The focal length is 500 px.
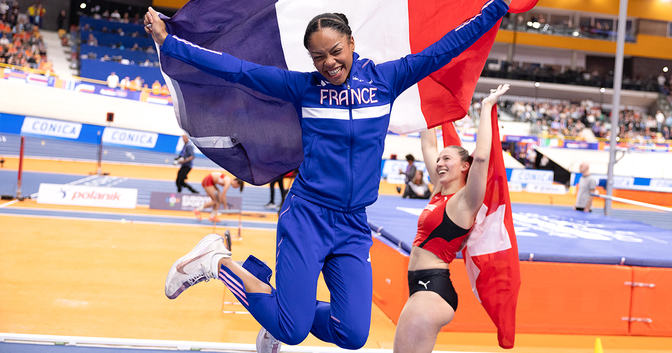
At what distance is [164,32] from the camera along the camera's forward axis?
2.73m

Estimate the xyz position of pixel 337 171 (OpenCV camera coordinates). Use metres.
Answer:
(0.01, -0.02, 2.52)

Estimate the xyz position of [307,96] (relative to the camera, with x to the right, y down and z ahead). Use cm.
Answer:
(-15, -41, 258)

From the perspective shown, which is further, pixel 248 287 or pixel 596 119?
pixel 596 119

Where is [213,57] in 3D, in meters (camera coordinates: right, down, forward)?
(-0.62, -0.61, 2.56)

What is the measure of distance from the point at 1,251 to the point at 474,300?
6071 mm

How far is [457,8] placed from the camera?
342 cm

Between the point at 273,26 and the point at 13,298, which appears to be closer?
the point at 273,26

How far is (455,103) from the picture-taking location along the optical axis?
134 inches

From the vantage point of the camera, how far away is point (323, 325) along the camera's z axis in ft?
8.64

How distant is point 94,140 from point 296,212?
20601 millimetres

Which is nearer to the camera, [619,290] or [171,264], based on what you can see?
[619,290]

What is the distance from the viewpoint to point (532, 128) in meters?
26.1

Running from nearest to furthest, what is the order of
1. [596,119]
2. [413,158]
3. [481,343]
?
[481,343], [413,158], [596,119]

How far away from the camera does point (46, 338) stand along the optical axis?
3.84 m

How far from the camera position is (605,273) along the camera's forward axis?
4.88 metres

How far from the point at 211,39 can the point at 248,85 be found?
0.89 m

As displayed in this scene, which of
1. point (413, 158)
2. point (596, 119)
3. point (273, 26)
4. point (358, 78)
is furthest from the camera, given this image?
point (596, 119)

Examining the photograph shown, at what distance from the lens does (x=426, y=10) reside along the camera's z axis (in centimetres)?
356

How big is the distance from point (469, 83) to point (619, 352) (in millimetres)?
3057

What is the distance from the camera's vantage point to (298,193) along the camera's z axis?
2621 mm

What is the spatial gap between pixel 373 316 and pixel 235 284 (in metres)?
2.94

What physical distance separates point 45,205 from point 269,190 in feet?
23.6
